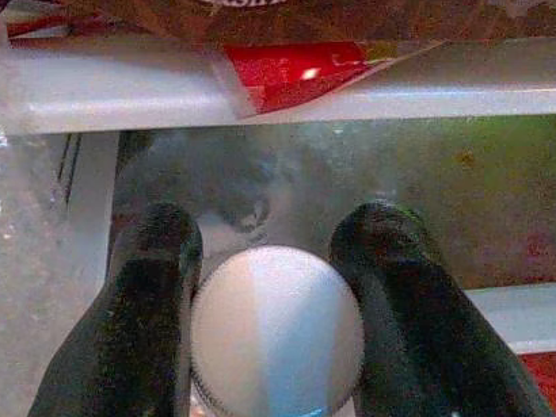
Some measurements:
Out of pixel (167, 167) and the white-capped bottle @ (273, 355), which one is the farther away? Answer in a sentence. -> Of the two, pixel (167, 167) and the white-capped bottle @ (273, 355), the farther is pixel (167, 167).
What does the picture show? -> Two dark gripper fingers are on either side of a round white cap, with white shelf edges and a shiny red package beyond.
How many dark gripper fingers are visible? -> Two fingers.
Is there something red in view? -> Yes, there is a shiny red item near the top.
